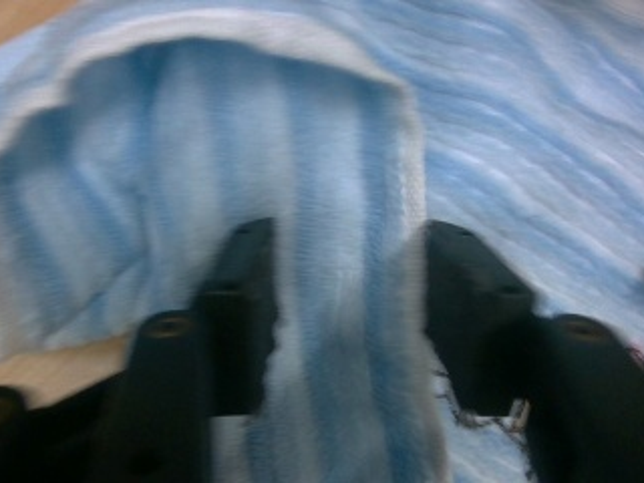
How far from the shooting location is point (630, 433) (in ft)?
0.171

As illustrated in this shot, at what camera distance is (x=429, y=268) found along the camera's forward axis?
0.312ft

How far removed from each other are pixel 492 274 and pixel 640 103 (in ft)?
0.354

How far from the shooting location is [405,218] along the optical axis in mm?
101

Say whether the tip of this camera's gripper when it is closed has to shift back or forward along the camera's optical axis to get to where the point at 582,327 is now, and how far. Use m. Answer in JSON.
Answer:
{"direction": "back", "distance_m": 0.043}

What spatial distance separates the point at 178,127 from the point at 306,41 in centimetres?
3.8

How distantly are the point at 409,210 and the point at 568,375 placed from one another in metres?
0.050

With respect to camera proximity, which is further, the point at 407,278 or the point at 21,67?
the point at 21,67

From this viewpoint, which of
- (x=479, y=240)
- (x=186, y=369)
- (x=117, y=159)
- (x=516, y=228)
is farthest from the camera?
(x=516, y=228)

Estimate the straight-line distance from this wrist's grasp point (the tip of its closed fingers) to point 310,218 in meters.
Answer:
0.018

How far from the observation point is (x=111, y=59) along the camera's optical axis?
108 millimetres

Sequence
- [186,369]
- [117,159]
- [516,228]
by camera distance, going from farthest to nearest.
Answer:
[516,228], [117,159], [186,369]

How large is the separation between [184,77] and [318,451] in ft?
0.317

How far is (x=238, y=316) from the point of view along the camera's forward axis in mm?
75

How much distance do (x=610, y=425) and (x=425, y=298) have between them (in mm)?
46

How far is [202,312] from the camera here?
7.5 centimetres

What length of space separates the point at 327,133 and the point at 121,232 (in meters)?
0.060

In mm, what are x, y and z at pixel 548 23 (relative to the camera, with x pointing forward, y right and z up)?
(143, 73, 71)

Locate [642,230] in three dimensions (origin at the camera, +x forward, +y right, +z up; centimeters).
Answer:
(13.4, 9.8, 0.3)

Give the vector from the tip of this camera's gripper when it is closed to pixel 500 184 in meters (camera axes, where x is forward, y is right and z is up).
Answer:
(0.025, 0.049, 0.026)

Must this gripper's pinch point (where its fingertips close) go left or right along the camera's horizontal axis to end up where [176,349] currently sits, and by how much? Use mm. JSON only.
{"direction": "left", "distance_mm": 29}

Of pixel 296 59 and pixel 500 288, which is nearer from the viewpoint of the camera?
pixel 500 288

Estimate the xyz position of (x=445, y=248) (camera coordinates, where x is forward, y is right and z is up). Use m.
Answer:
(0.088, 0.025, -0.001)

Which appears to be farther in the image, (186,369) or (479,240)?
(479,240)

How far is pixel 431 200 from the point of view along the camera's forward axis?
13.3 centimetres

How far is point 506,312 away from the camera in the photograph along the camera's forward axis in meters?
0.072

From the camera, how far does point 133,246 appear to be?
115 mm
